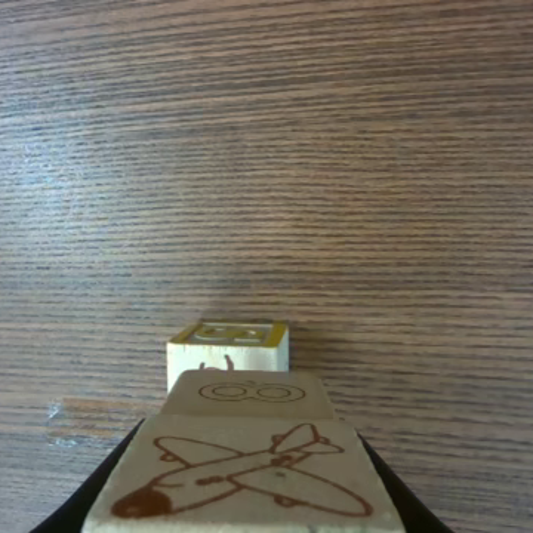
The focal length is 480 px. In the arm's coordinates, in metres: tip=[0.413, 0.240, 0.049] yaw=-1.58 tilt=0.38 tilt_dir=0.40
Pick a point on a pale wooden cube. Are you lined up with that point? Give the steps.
Pale wooden cube: at (222, 345)
Spot straight below the gripper: (275, 360)
Error right in the image ≈ -0.011 m
Error up in the image ≈ 0.012 m
Image right, in the arm's axes = (cos(yaw), sin(yaw)) = (cos(-1.58), sin(-1.58)) = (-0.009, -1.000)
Image up, in the arm's axes = (-sin(yaw), cos(yaw)) = (1.000, -0.009)
Move = error right · image right + error up · image up = -0.011 · (-0.009, -1.000) + 0.012 · (1.000, -0.009) = (0.012, 0.011) m
New position = tip + move = (0.413, 0.240) + (0.012, 0.011) = (0.425, 0.251) m
Length of the move = √(0.012² + 0.011²) = 0.016 m
Lined up (within 0.02 m)? 0.016 < 0.02, so yes
